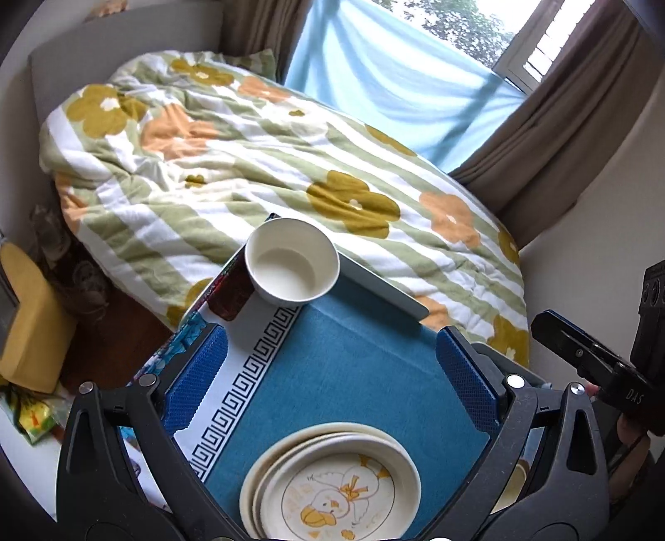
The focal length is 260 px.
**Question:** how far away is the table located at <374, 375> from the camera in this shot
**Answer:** 31 centimetres

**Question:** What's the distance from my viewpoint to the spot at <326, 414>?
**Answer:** 26 centimetres

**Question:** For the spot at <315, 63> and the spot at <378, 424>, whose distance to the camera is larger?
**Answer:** The spot at <315, 63>

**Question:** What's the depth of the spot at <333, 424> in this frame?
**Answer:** 23 centimetres

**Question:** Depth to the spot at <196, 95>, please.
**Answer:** 71 centimetres

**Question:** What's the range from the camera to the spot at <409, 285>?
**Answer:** 67 centimetres

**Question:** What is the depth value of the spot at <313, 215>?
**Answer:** 70 centimetres

